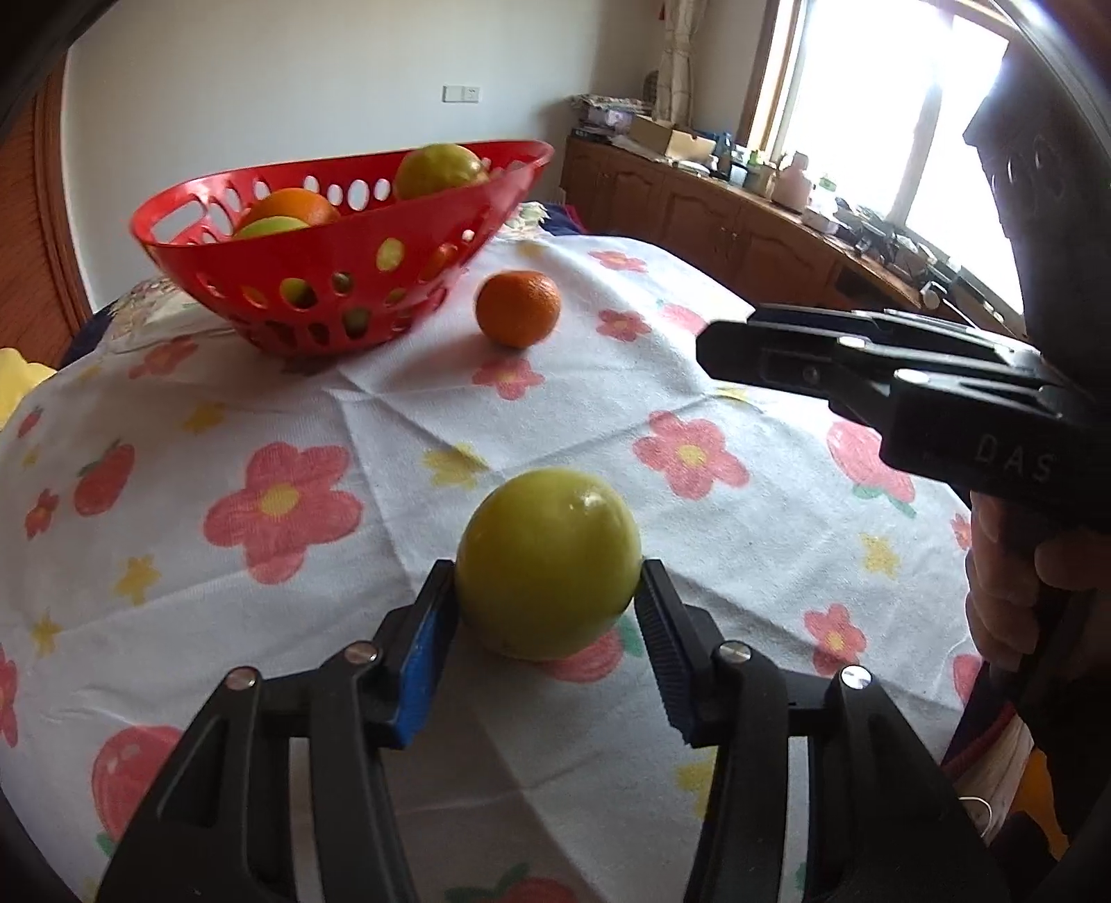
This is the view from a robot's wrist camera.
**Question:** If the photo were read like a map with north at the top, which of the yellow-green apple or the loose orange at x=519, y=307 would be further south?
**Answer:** the yellow-green apple

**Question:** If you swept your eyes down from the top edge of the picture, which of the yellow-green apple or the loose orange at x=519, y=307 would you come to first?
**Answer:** the loose orange

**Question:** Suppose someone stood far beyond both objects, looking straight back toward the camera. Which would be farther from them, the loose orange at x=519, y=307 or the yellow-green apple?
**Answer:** the yellow-green apple

